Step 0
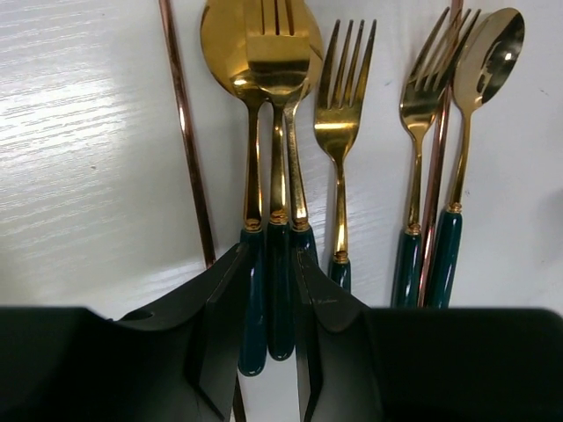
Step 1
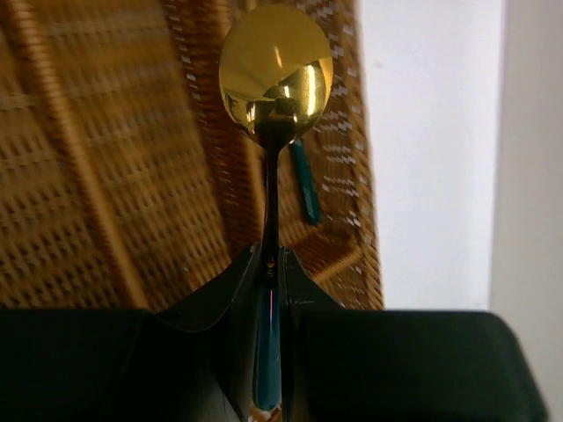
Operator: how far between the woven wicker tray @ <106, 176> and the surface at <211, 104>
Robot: 7.7cm
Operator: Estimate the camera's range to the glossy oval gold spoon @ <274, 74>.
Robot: 11.7cm
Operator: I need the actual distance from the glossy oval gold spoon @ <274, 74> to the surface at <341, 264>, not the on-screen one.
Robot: 18.5cm
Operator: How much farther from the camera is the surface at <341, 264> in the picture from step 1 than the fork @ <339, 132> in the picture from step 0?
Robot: 11.1cm
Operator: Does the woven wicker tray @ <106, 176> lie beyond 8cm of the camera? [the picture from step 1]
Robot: yes
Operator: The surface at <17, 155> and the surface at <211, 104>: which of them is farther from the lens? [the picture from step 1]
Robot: the surface at <211, 104>
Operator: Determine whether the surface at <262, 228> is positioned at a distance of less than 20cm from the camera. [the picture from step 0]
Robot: yes
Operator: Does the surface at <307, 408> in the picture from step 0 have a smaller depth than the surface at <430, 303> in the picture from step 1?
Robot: yes
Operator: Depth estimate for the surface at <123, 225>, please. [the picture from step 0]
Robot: 14.6cm
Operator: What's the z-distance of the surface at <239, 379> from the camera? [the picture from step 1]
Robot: 9.0cm
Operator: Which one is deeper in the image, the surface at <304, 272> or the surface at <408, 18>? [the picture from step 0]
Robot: the surface at <408, 18>
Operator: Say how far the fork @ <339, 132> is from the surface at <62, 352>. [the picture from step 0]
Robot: 14.7cm
